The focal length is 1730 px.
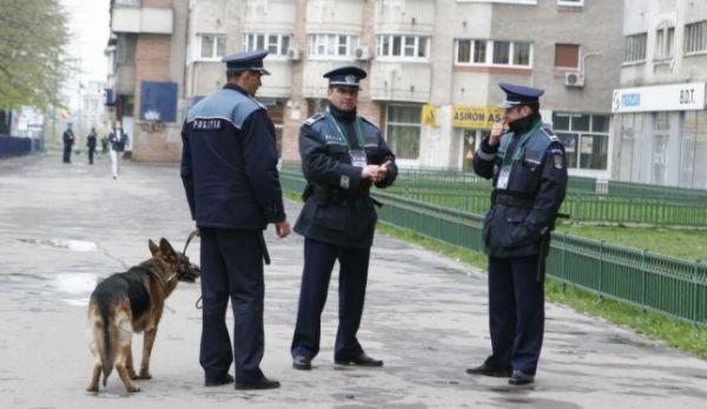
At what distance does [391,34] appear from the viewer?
7869 cm

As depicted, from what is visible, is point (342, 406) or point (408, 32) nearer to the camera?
point (342, 406)

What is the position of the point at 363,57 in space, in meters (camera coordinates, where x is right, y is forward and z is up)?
(0.45, 78.25, 6.66)

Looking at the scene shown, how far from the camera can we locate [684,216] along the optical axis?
1591 inches

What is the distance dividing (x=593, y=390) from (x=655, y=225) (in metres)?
29.5

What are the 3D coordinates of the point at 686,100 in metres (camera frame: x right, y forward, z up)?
(12.12, 63.03, 3.78)

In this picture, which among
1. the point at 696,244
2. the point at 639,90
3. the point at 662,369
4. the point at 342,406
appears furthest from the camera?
the point at 639,90

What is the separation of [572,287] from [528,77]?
187 ft

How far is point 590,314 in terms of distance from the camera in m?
18.0

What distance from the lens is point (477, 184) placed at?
48094mm

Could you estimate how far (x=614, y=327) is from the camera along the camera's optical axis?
656 inches

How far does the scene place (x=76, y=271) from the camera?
64.5 ft

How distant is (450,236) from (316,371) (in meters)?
16.4

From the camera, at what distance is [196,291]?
18.0 metres

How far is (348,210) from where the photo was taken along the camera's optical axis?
11.9 m

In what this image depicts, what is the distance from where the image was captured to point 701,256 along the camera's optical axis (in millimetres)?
30000

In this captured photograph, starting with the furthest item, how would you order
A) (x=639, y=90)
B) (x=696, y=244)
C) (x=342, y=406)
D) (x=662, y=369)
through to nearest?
(x=639, y=90), (x=696, y=244), (x=662, y=369), (x=342, y=406)

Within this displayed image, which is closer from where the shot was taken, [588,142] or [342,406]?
[342,406]

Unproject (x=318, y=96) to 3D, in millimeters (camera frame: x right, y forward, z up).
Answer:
(-1591, 79250, 4963)

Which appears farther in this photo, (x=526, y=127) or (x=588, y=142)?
(x=588, y=142)

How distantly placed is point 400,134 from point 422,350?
6598 cm

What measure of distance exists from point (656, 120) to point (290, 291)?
167ft

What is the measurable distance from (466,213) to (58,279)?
9.97 meters
